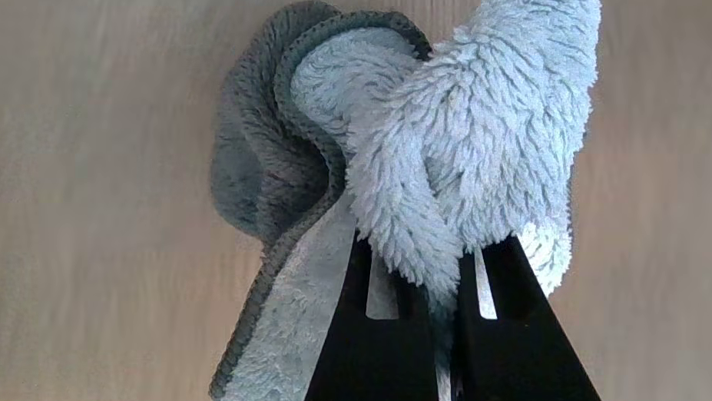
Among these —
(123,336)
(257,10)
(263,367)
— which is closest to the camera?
(263,367)

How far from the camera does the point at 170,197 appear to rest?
0.210m

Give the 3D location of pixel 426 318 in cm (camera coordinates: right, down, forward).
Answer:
(1.2, 2.0, 8.5)

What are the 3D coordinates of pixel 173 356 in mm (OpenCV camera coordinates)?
(-85, 73, 239)

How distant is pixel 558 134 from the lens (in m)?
0.099

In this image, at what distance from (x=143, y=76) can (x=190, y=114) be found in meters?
0.021

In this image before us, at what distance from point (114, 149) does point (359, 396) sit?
0.537 feet

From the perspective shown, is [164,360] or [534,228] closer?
[534,228]

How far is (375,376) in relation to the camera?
7.5 cm

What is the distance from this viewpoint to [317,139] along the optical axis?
4.91 inches

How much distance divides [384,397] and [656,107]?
0.742 feet

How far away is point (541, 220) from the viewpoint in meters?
0.106

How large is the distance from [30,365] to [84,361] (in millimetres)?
21

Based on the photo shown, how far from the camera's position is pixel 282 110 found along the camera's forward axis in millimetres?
128

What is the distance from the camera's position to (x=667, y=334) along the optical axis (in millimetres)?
302

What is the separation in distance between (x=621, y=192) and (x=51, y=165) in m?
0.256

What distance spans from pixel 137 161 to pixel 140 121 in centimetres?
1.6

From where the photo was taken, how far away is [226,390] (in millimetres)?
125

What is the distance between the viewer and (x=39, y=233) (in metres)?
0.204

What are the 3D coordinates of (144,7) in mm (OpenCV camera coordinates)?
(-75, -69, 181)

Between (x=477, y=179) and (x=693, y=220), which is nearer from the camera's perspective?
(x=477, y=179)

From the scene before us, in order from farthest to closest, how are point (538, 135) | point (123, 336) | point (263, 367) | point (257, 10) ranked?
point (123, 336) > point (257, 10) > point (263, 367) > point (538, 135)

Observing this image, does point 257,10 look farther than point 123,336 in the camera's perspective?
No
